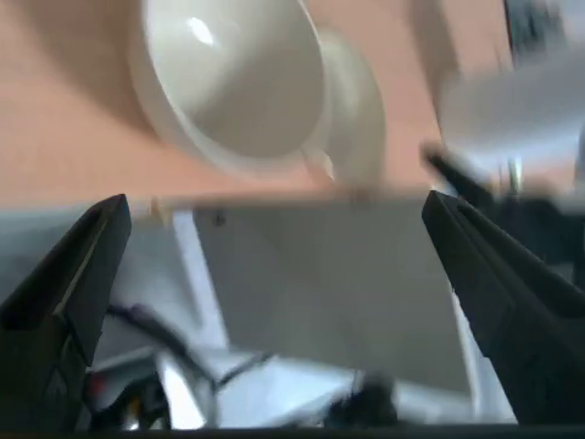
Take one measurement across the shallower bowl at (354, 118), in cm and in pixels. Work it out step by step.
Actual span ≈ 13.7 cm
Edge pixels: (351, 45), (357, 182)
Span in the image = √((357 - 351)² + (182 - 45)²) = 137 px
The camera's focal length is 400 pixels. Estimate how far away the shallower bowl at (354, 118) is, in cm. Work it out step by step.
Distance from the camera = focal length × actual span / span in the image = 400 × 13.7 / 137 = 40.0 cm
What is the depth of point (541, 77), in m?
0.475
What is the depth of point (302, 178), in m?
0.349
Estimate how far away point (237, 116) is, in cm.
28.7
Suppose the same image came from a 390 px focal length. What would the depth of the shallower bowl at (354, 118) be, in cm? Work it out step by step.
Distance from the camera = focal length × actual span / span in the image = 390 × 13.7 / 137 = 39.0 cm
